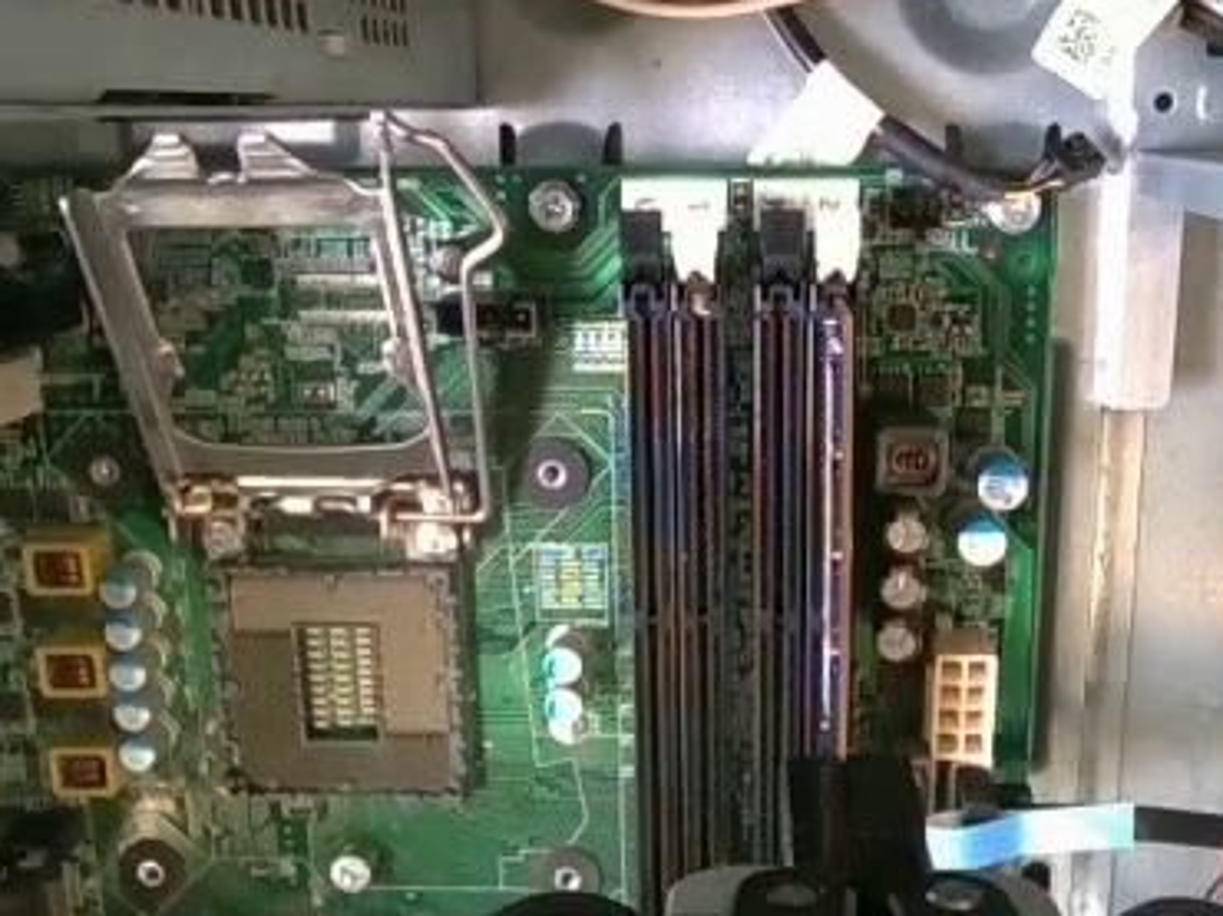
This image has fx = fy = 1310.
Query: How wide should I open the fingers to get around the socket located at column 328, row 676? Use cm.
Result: 3.9 cm
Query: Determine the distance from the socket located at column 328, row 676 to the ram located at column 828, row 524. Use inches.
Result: 3.6 in
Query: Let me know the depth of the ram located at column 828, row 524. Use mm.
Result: 205 mm
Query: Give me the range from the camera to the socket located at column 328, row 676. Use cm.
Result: 22.4 cm
